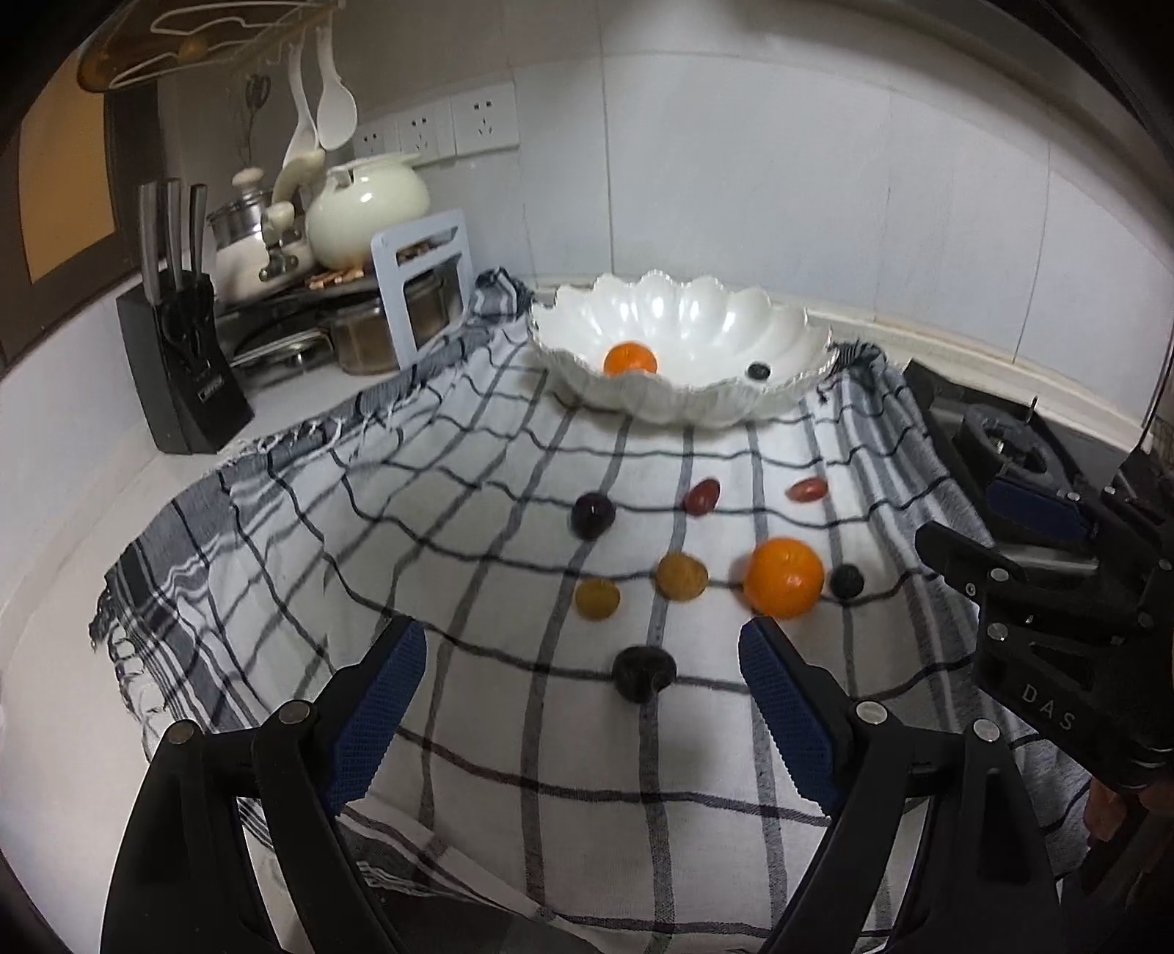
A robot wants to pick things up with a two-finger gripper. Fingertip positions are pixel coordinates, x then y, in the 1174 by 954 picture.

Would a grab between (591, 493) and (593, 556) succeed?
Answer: Yes

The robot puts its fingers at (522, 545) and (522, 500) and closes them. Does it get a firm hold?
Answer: No

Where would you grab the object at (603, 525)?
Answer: [[564, 542], [624, 506]]

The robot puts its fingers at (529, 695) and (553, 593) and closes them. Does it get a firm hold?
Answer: No

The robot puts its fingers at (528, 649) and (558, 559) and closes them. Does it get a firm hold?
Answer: No

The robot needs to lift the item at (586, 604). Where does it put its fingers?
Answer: [[594, 642], [602, 574]]

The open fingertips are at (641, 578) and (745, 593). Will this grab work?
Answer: No

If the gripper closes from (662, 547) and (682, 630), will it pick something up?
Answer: Yes

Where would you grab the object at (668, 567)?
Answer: [[665, 541], [699, 635]]

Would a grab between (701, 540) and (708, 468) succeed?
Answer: Yes

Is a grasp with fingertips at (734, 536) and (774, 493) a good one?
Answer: No

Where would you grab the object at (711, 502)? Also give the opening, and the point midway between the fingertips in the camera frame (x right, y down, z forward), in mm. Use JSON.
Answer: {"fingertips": [[683, 487], [726, 517]], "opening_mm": 39, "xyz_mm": [81, 3, 289]}

